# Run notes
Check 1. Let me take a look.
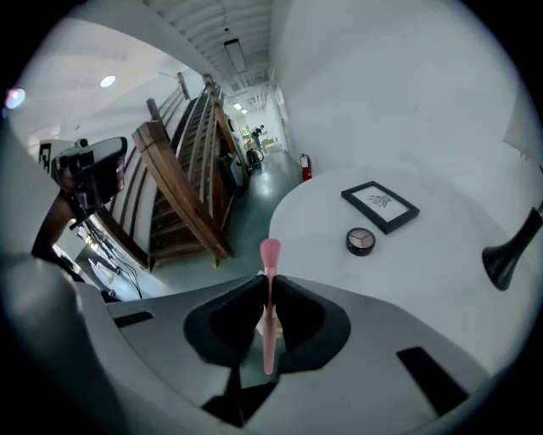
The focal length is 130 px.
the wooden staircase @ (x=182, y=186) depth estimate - 774 millimetres
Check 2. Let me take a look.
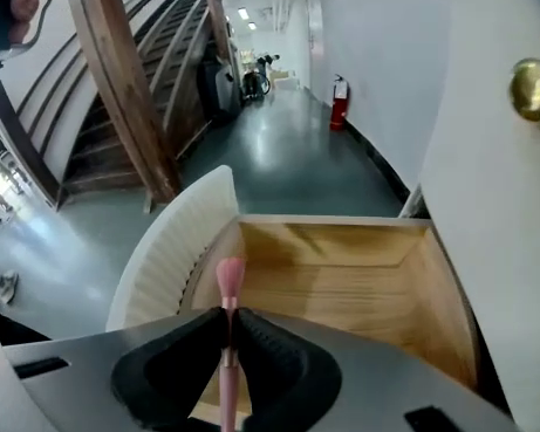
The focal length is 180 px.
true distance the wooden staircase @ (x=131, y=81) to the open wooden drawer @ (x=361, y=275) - 928 millimetres
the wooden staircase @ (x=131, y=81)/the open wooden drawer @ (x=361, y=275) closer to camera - the open wooden drawer
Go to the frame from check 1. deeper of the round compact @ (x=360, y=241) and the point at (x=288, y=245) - the point at (x=288, y=245)
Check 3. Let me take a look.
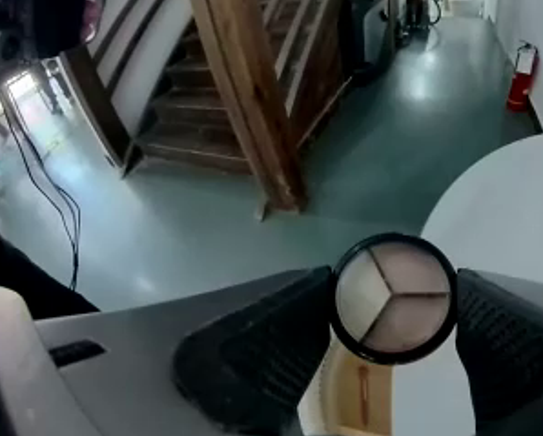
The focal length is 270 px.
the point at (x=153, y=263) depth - 1405 millimetres
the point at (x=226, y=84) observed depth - 885 millimetres
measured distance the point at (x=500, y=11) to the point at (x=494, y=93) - 1746 millimetres
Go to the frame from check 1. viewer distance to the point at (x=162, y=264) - 1349 millimetres
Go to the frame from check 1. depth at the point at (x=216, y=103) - 1897 millimetres
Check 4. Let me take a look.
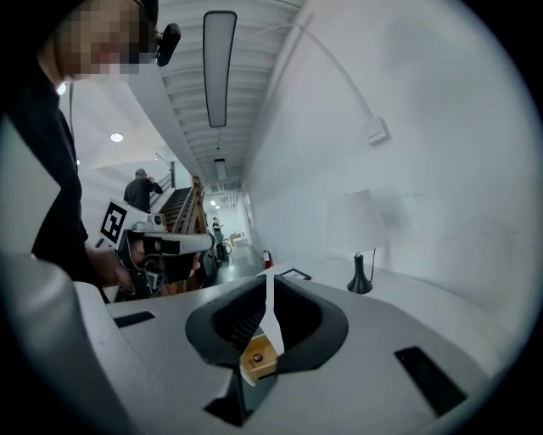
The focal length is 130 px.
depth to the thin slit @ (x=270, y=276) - 672 millimetres
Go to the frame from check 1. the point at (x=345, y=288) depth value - 156 millimetres
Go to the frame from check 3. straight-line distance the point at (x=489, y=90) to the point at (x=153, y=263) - 2362 millimetres
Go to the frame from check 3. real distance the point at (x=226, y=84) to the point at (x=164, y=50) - 1417 millimetres
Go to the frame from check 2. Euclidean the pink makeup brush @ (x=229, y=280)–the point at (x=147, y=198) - 1004 millimetres
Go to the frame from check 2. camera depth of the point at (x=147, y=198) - 844 millimetres
